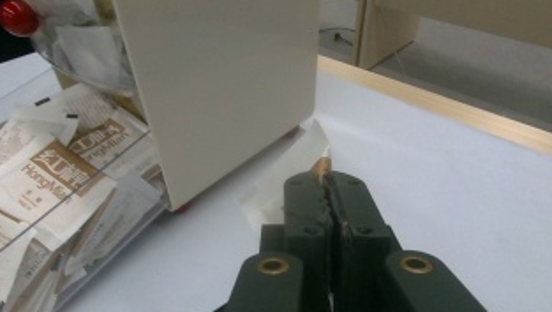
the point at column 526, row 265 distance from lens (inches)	9.3
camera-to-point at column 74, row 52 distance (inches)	7.8
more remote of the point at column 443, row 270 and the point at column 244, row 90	point at column 244, row 90
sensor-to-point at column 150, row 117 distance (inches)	8.2
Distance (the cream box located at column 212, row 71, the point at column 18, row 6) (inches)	3.9
